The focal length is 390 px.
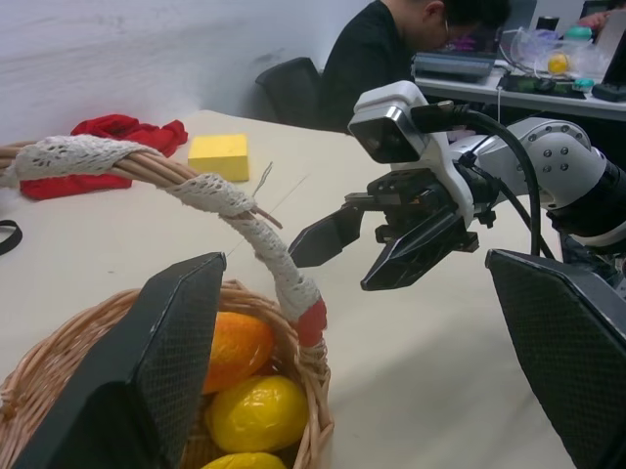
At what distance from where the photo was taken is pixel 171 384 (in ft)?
0.22

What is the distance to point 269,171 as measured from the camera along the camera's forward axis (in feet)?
2.26

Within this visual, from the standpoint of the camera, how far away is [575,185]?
280 millimetres

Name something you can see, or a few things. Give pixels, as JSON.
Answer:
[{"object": "person", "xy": [386, 54]}]

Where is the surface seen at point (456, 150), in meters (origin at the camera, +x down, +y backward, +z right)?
(-0.062, -0.275, 0.105)

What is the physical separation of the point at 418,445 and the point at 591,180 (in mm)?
239

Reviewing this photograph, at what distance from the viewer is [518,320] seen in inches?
3.45

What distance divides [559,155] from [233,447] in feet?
0.98

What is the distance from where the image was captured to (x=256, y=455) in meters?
0.22

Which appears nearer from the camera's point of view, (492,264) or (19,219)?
(492,264)

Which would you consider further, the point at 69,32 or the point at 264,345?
the point at 69,32

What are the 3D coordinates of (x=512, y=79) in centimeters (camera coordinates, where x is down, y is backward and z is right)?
(-47.8, -114.5, 61.0)

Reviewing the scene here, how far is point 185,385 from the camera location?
0.234 feet

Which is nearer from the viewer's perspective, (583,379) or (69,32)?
(583,379)

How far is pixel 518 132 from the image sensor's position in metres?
0.28

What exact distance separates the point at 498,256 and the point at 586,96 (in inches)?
50.76

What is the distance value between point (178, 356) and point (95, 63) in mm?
845

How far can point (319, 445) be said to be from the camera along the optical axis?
0.21 meters
